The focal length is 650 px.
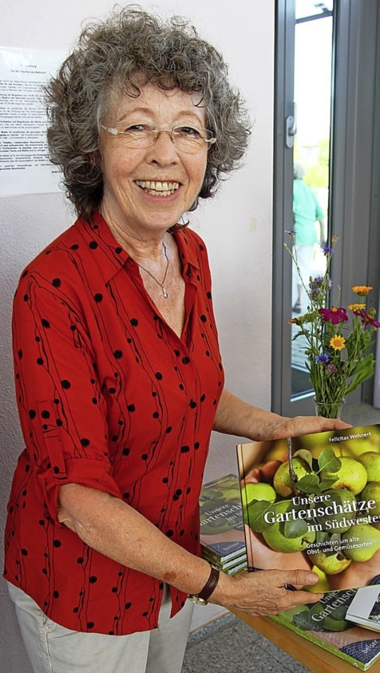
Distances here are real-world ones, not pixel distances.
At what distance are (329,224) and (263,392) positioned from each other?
0.75 meters

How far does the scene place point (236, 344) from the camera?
6.63 feet

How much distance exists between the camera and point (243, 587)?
3.36ft

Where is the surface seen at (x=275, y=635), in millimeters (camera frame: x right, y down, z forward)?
(157, 547, 1191)

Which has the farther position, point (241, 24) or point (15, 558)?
point (241, 24)

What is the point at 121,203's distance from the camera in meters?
1.02

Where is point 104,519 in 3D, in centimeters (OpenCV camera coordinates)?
(-12, 26, 92)

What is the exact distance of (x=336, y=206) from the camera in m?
2.44

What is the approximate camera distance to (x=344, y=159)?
2402 millimetres

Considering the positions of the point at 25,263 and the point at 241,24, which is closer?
the point at 25,263

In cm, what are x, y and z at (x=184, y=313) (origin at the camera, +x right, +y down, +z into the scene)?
(-1, -4, 115)

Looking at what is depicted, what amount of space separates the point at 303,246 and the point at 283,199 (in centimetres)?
41

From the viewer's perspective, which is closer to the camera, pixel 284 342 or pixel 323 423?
pixel 323 423

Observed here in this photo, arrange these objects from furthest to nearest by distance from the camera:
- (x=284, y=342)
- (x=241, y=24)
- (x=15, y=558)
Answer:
(x=284, y=342), (x=241, y=24), (x=15, y=558)

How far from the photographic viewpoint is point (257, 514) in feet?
3.61

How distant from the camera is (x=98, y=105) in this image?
38.9 inches

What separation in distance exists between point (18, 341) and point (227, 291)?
1.10 metres

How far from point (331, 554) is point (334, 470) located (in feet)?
0.45

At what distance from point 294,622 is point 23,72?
1228 mm

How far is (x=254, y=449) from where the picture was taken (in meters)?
1.10

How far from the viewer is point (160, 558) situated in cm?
94

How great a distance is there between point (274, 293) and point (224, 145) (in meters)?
1.04

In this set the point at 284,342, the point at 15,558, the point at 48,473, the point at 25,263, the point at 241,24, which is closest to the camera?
the point at 48,473
